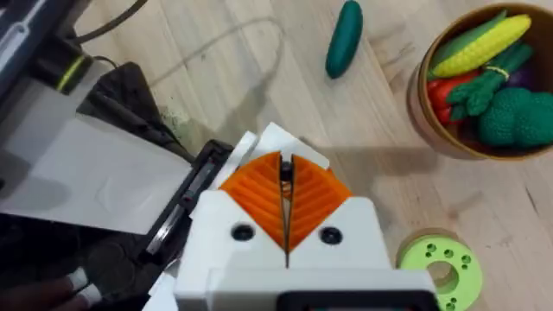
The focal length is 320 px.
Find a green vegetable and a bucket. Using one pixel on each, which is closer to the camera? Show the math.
Green vegetable: pixel (345, 38), depth ≈ 36.1 cm
Bucket: pixel (422, 98), depth ≈ 29.8 cm
Comparison: 29.8 < 36.1
Closer to the camera: bucket
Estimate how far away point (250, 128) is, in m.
0.413
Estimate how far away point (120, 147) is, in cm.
17.2
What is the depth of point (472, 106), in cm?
28.8
